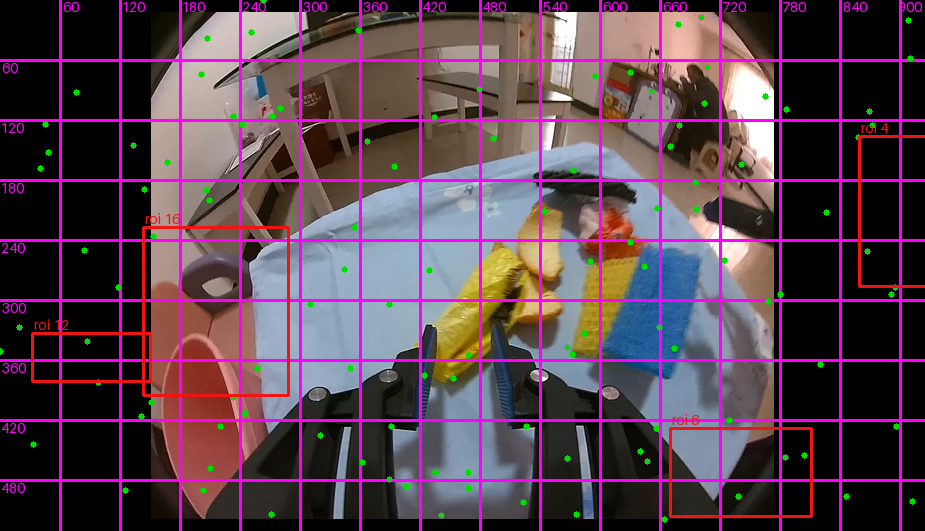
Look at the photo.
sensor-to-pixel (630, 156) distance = 55.9 inches
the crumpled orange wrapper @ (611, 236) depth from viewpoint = 6.5 inches
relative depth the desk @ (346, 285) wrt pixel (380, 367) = 1.4 inches
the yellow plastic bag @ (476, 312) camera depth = 5.5 inches
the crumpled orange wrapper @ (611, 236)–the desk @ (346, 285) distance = 8.6 inches
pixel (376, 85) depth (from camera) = 46.7 inches
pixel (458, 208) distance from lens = 8.9 inches
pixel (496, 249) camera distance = 6.7 inches
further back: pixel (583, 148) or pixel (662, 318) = Pixel (583, 148)
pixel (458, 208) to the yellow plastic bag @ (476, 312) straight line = 4.8 inches
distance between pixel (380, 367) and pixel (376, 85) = 69.0 inches
